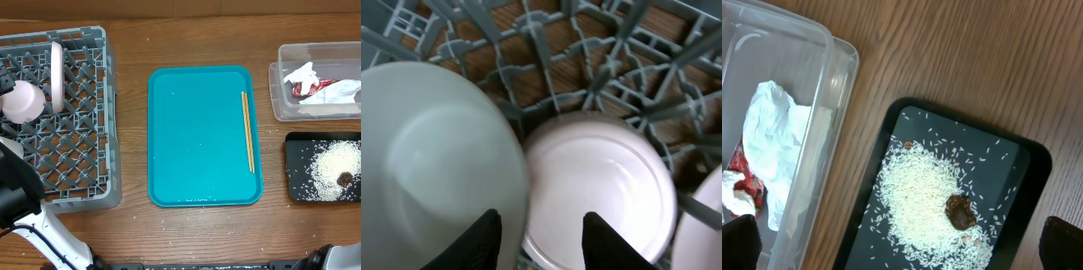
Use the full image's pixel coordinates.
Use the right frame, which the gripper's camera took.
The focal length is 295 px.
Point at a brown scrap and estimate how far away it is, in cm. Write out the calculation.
Position in the image: (960, 213)
Endpoints: (953, 195), (965, 229)
Span in the image = √((965 − 953)² + (229 − 195)²) = 36 px
True span ≈ 4.5 cm
Depth = focal length × true span / span in the image = 295 × 4.5 / 36 = 36.9 cm
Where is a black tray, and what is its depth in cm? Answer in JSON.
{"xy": [1023, 166], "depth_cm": 35.4}
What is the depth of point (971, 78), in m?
0.35
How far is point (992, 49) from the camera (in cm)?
35.0
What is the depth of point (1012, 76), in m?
0.35
